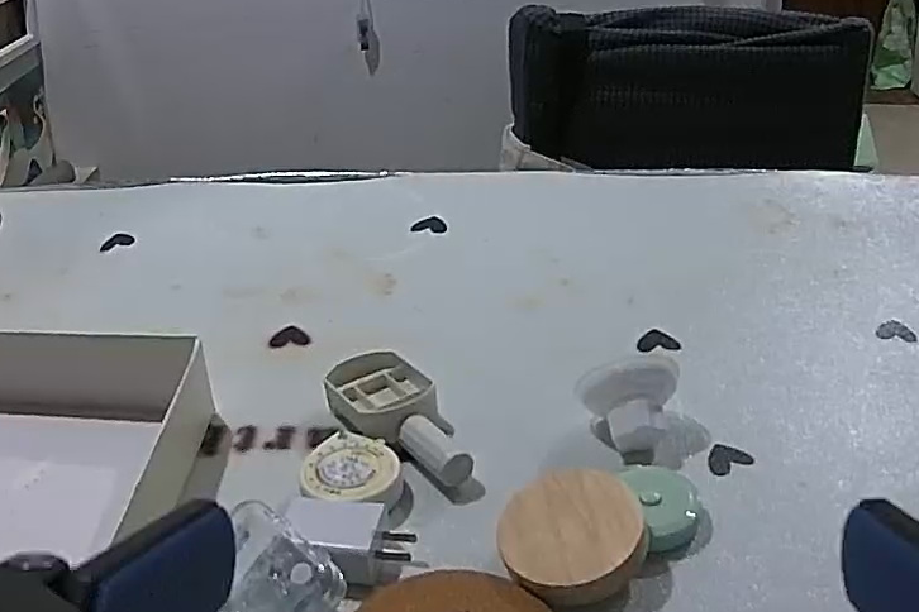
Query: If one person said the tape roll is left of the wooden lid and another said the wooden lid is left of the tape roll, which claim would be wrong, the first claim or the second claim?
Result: the second claim
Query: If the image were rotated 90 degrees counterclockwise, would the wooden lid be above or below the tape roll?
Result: above
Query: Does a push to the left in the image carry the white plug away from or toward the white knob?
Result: away from
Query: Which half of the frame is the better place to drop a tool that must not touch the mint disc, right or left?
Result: left
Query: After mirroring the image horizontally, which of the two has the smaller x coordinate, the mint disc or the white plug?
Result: the mint disc
